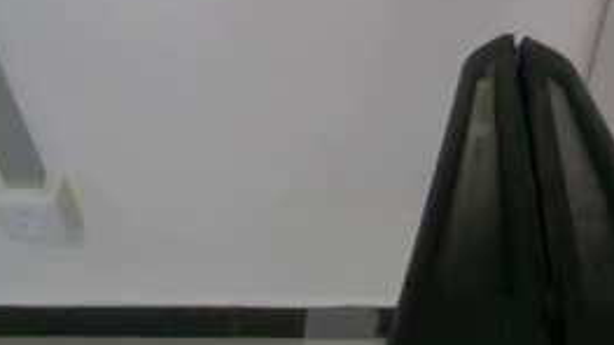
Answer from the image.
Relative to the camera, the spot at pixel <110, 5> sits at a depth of 0.66 m.
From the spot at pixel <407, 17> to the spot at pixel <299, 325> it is 0.49 m.
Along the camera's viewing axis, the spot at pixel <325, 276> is 0.92 m out.
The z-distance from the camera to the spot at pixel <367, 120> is 0.73 m.
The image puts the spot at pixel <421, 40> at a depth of 0.65 m.
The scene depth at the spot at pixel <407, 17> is 0.63 m.
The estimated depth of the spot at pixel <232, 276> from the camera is 0.93 m.
